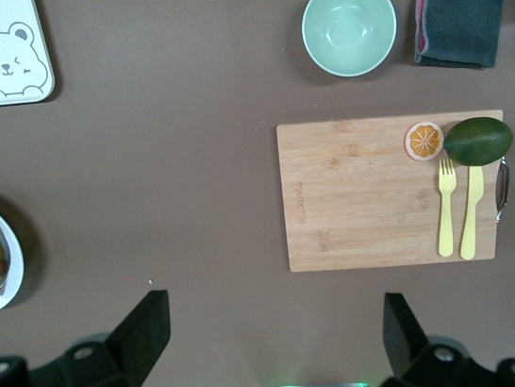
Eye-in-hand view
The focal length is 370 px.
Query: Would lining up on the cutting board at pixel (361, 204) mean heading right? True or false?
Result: True
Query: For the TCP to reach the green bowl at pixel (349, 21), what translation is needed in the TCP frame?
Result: Right: 7.6 cm; up: 22.1 cm; forward: 36.0 cm
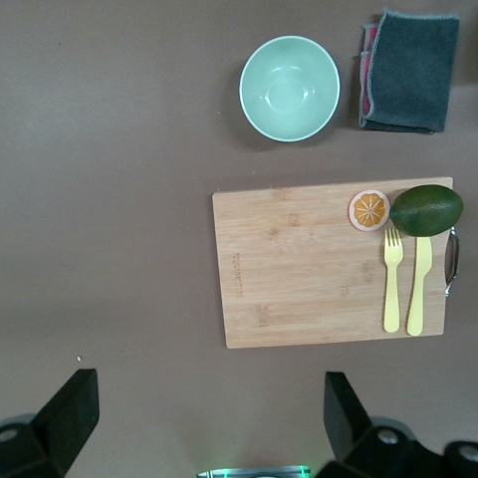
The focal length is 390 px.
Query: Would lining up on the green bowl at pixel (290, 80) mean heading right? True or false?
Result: True
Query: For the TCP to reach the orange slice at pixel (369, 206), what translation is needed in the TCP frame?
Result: Right: 19.2 cm; up: 6.4 cm; forward: 37.3 cm
